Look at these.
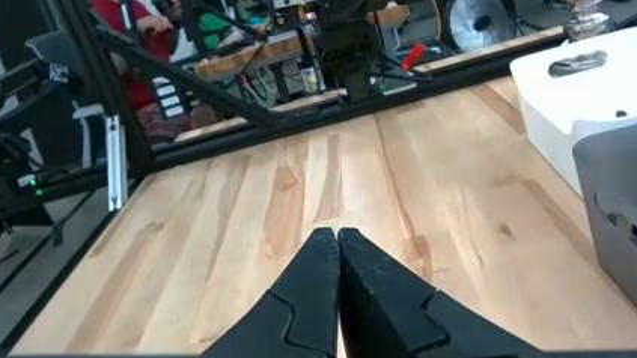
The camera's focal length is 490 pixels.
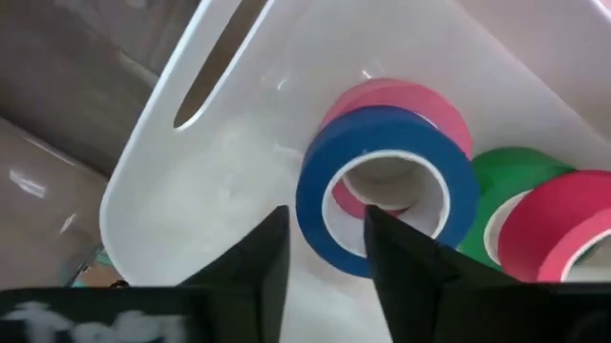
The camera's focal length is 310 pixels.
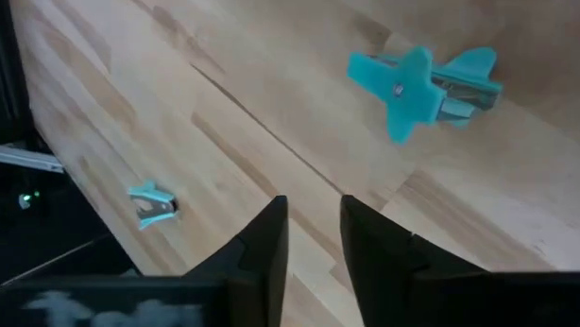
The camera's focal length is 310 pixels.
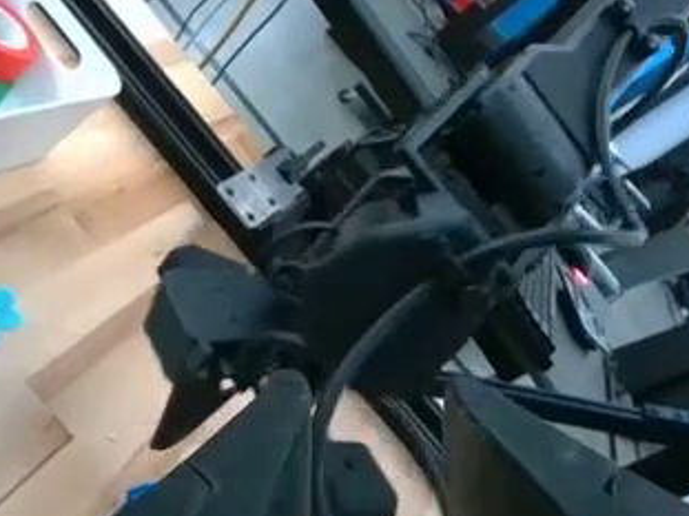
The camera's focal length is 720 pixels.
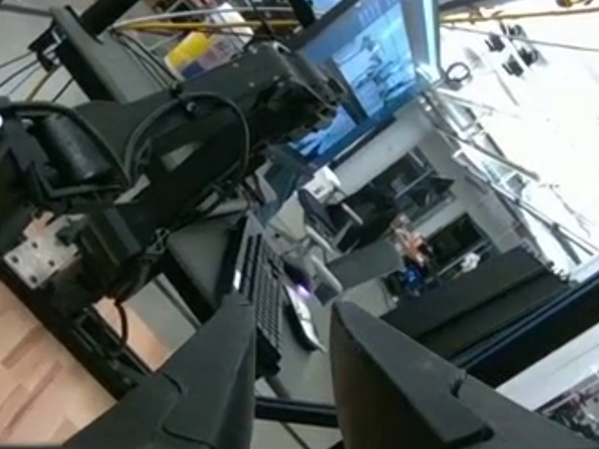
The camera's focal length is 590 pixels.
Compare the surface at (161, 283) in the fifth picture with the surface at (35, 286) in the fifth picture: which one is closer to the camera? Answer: The surface at (35, 286) in the fifth picture
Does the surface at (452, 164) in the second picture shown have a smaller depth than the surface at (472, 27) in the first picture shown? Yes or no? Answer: Yes
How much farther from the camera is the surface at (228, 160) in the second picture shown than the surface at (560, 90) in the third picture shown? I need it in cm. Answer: 5.0 centimetres
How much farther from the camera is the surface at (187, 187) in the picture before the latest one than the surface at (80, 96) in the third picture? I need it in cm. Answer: 28.0 centimetres
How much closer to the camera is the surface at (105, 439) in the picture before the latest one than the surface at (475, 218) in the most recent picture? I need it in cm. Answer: 452.2 centimetres
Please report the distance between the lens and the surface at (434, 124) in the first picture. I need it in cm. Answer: 63.1 centimetres
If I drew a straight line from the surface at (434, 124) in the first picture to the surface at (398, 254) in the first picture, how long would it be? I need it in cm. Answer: 27.4 centimetres
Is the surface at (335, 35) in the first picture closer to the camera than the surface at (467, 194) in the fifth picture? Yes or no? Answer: Yes
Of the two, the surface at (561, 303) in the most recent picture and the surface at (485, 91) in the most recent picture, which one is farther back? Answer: The surface at (485, 91) in the most recent picture
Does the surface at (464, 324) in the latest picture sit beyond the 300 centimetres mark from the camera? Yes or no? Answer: Yes
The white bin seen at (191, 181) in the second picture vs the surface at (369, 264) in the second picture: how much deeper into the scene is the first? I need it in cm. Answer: 4.8 centimetres
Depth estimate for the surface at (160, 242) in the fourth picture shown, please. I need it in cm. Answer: 59.0 centimetres
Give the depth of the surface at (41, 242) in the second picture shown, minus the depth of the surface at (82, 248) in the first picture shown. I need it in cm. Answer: -41.6 centimetres
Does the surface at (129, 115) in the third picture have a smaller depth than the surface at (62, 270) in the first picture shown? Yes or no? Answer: Yes
